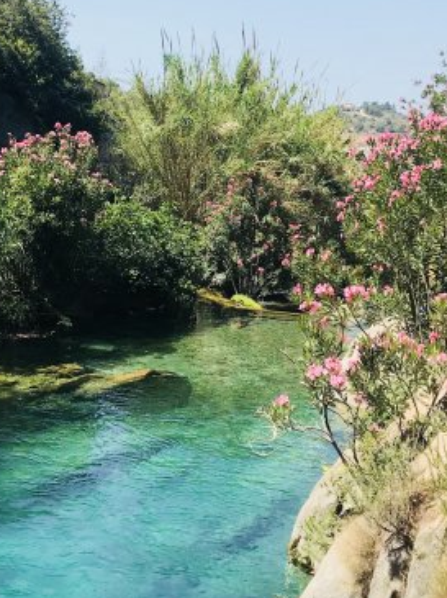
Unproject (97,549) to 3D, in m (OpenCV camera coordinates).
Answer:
(-1.10, 2.15, 7.78)

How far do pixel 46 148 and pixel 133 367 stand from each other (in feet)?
16.5

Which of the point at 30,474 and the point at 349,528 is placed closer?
the point at 349,528

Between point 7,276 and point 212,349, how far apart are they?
156 inches

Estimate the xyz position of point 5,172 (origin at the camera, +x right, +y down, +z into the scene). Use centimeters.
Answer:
(-407, -236, 1618)

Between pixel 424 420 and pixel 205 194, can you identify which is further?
pixel 205 194

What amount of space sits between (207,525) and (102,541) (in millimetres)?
1014

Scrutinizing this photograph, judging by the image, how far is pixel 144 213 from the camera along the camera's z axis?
19.8 m

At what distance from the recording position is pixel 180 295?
65.5ft

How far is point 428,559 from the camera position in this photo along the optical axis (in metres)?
4.39

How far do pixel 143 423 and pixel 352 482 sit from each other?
633cm

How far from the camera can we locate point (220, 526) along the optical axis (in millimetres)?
8359

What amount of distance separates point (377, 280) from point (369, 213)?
32.0 inches

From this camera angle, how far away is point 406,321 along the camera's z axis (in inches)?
328

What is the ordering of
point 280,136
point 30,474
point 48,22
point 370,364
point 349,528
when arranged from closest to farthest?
point 349,528, point 370,364, point 30,474, point 280,136, point 48,22

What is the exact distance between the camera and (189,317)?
1977cm

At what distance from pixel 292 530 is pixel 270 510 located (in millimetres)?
619

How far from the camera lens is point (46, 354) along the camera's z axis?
15.0m

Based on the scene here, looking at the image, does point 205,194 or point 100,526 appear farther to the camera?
point 205,194

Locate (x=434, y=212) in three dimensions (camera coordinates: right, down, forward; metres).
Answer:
(2.12, -0.89, 9.00)

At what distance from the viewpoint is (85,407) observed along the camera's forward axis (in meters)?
12.1

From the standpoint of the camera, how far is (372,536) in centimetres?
495

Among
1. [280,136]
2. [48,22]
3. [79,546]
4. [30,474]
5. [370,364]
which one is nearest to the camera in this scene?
[370,364]
